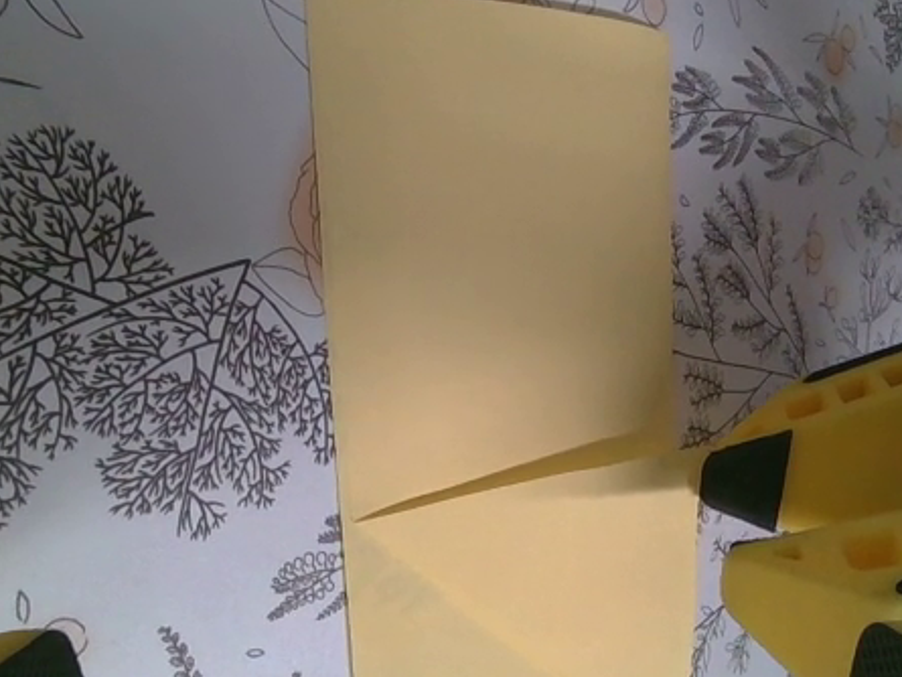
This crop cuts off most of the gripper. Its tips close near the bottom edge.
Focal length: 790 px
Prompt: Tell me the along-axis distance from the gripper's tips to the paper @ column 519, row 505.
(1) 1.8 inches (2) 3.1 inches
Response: (2) 3.1 inches

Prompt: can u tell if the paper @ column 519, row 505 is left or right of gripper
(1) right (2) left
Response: (1) right

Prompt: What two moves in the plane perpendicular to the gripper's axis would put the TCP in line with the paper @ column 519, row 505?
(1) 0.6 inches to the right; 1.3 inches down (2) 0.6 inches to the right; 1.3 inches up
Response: (1) 0.6 inches to the right; 1.3 inches down

